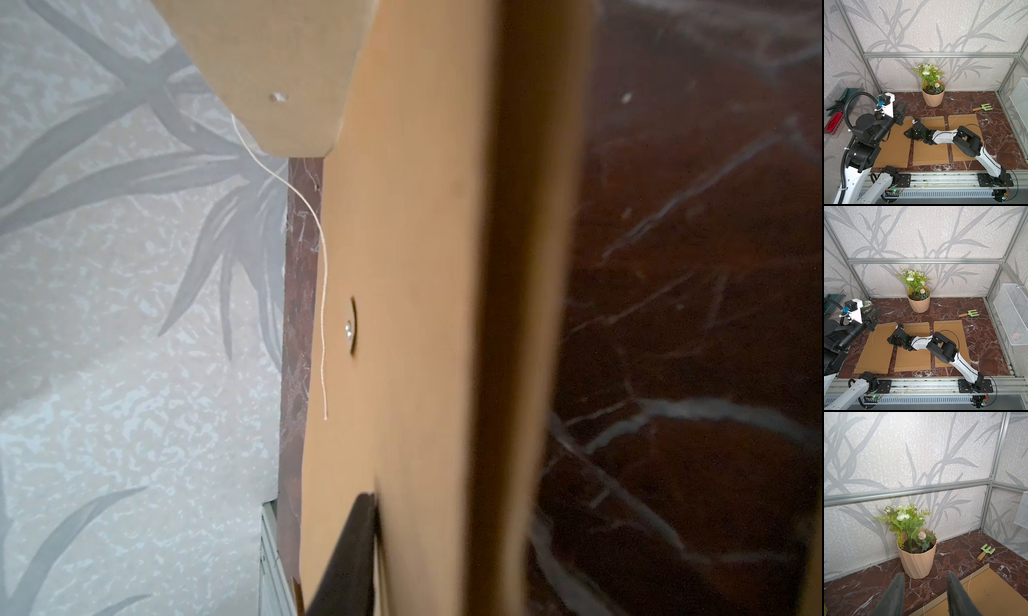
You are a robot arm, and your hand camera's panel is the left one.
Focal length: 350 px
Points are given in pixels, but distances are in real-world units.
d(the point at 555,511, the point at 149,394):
40.3 centimeters
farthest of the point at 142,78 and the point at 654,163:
The point at 142,78
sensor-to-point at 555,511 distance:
9.6 centimeters
